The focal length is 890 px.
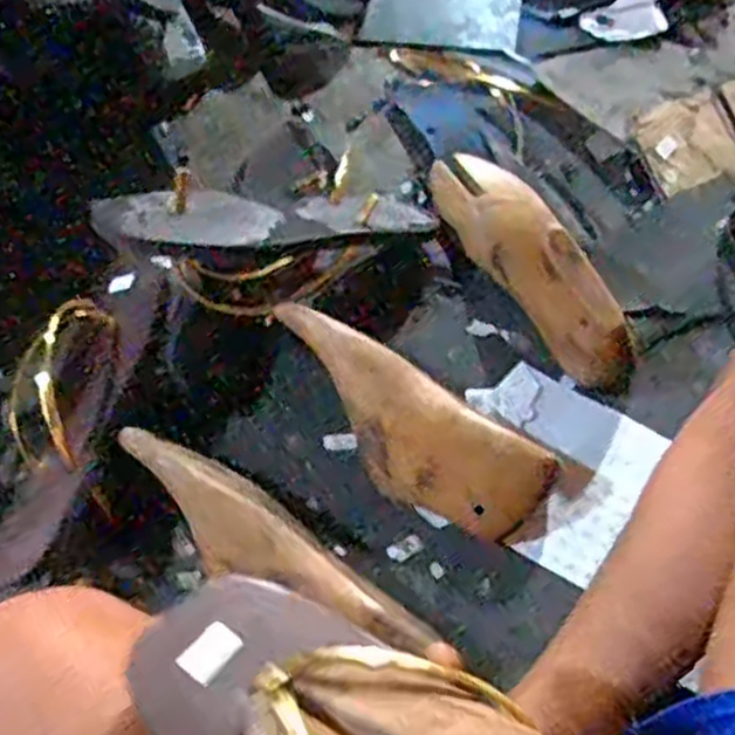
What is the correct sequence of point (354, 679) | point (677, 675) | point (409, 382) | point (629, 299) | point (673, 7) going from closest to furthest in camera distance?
1. point (354, 679)
2. point (677, 675)
3. point (409, 382)
4. point (629, 299)
5. point (673, 7)

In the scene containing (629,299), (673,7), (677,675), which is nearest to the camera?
(677,675)

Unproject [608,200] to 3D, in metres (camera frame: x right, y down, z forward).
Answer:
(0.192, -0.133, 0.714)

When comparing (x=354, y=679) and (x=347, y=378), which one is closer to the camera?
(x=354, y=679)

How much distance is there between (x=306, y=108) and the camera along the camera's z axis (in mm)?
766

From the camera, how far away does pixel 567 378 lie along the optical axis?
648mm

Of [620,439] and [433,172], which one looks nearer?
[620,439]

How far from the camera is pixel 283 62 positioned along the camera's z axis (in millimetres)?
789

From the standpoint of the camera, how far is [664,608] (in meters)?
0.507

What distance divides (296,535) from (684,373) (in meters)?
0.299

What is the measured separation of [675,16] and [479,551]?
1.707ft

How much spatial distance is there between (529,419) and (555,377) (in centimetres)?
4.2

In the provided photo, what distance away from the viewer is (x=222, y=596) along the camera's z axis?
0.379 meters

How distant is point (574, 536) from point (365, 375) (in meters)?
0.177

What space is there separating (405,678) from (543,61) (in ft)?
1.935

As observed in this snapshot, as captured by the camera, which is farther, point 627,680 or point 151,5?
point 151,5

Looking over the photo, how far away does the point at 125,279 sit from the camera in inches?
25.88

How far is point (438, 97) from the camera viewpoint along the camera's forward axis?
2.530ft

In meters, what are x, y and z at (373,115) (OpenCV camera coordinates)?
(0.006, -0.216, 0.767)

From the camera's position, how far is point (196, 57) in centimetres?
70.5

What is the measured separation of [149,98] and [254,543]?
35.8 centimetres

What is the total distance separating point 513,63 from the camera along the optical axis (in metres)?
0.776

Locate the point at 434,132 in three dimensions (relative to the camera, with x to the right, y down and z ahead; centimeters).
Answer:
(5.7, -19.8, 75.3)
